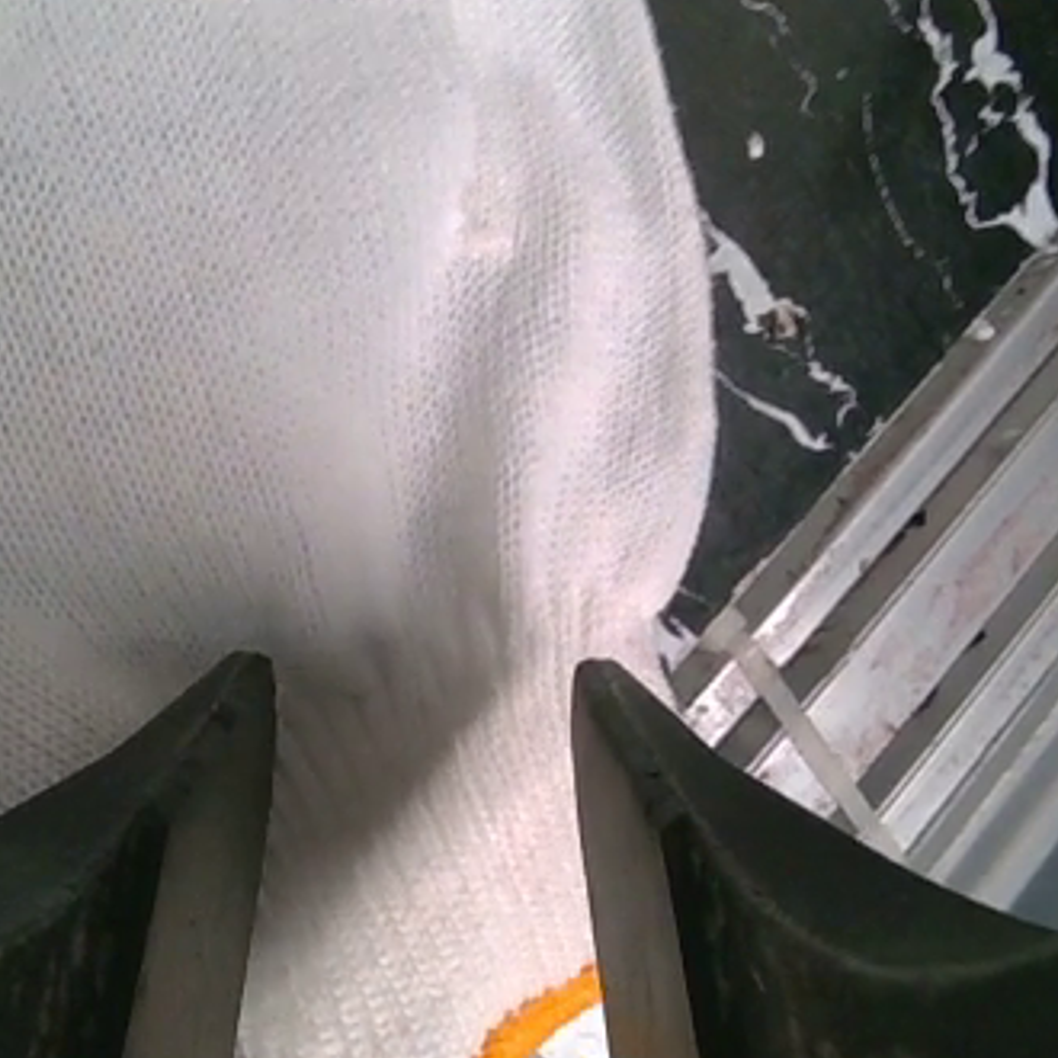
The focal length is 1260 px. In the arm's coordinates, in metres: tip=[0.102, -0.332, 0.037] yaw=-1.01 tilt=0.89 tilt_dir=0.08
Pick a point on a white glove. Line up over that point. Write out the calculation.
White glove: pixel (113, 251)
Spot straight below the gripper: (394, 673)
Error right in the image ≈ -0.032 m
Error up in the image ≈ 0.050 m
Image right, in the arm's axes = (cos(yaw), sin(yaw)) = (cos(-1.01), sin(-1.01)) = (0.532, -0.847)
Image up, in the arm's axes = (-sin(yaw), cos(yaw)) = (0.847, 0.532)
Move = error right × image right + error up × image up = -0.032 × (0.532, -0.847) + 0.050 × (0.847, 0.532) = (0.025, 0.054) m
Goal = tip + move = (0.102, -0.332) + (0.025, 0.054) = (0.127, -0.278) m
Distance to move = √(0.025² + 0.054²) = 0.060 m
Already lined up (within 0.02 m)? 0.060 ≥ 0.02, so no
